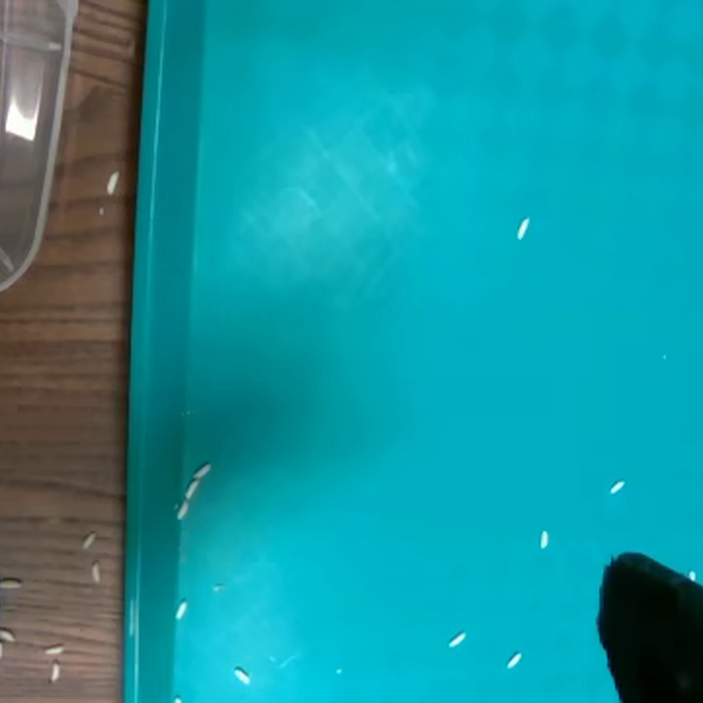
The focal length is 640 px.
Does the TCP fall short of the teal tray located at <455, 293> after 0.09 m along its heading? Return a boolean. True
Left or right of the claw is the teal tray located at <455, 293>? Right
